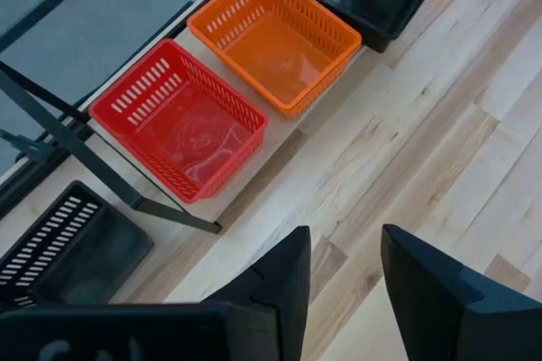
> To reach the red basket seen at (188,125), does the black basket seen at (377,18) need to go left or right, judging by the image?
left
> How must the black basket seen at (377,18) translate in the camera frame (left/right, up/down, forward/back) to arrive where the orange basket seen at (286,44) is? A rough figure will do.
left: 11 centimeters; down: 2 centimeters; forward: 3 centimeters
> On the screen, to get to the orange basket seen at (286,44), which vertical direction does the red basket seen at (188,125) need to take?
up
